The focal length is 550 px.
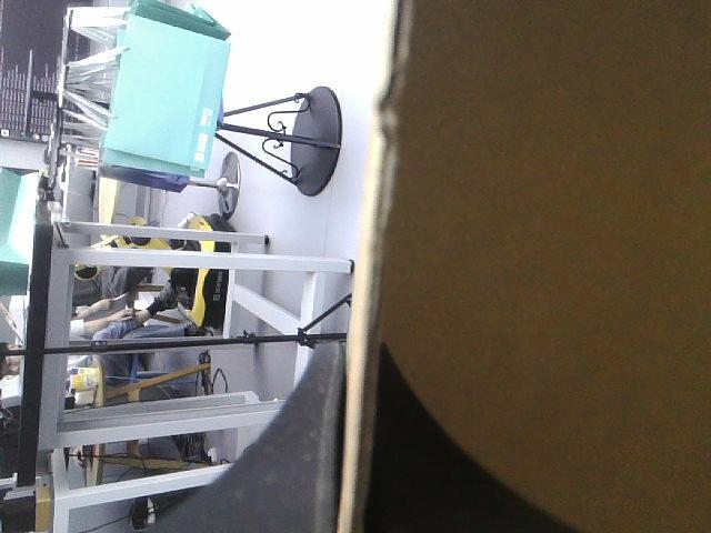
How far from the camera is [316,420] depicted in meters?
0.09

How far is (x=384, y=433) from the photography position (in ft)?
0.27

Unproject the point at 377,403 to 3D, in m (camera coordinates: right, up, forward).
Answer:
(0.004, -0.027, 0.090)

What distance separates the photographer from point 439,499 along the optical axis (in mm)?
64

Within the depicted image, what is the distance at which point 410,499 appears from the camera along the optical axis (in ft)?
0.21

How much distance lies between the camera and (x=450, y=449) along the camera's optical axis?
0.08 meters

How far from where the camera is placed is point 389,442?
0.08 metres

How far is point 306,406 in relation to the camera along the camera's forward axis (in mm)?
89

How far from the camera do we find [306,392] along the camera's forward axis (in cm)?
9.4

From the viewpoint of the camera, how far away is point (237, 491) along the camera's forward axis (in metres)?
0.07
